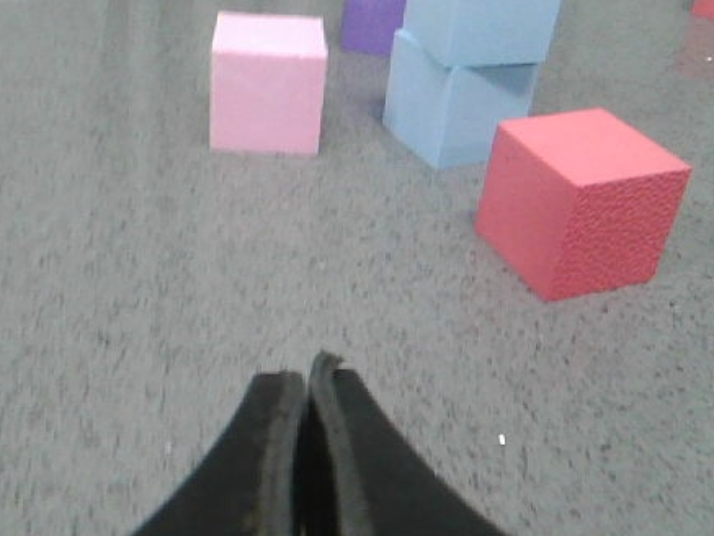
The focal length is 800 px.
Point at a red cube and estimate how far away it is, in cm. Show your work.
Pixel: (580, 201)
Edge pixels: (487, 175), (667, 235)
Span in pixels = √((667 − 487)² + (235 − 175)²) = 190 px
Actual span ≈ 8.3 cm
Distance = focal length × actual span / span in pixels = 800 × 8.3 / 190 = 34.9 cm
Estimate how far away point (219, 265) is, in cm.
36.8
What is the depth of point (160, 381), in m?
0.304
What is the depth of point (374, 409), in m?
0.105
